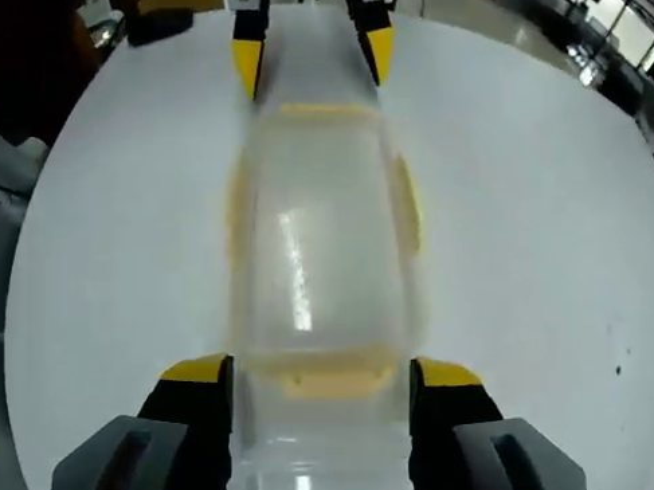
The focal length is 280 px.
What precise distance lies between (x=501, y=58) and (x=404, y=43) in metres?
0.17

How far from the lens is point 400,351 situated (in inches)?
5.90

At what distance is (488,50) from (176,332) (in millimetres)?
490

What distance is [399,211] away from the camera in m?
0.18

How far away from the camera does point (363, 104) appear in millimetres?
215

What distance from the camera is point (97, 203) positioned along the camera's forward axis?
0.17 meters

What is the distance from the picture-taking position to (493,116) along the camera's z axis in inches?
9.11

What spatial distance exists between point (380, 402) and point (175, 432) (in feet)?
0.38

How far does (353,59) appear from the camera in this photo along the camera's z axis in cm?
23.9

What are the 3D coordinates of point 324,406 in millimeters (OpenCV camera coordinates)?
(-1, 87, 137)

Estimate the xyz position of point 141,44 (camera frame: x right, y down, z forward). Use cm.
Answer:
(-24.0, -26.0, 24.3)

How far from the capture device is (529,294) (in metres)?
0.17

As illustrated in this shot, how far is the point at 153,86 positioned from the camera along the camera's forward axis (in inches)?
8.37

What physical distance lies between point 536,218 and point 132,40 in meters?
0.50

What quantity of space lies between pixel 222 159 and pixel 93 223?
11.3cm

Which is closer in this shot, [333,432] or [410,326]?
[333,432]

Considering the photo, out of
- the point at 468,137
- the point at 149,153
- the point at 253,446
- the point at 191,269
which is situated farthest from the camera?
the point at 468,137

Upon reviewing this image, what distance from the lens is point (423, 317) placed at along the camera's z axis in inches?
6.21

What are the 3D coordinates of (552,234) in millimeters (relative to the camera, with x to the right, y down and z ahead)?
(194, -7, 189)

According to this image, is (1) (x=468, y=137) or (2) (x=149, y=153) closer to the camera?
(2) (x=149, y=153)

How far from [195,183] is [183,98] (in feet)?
0.33

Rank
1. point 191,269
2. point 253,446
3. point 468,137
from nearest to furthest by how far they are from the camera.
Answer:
point 253,446 < point 191,269 < point 468,137

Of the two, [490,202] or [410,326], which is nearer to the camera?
[410,326]
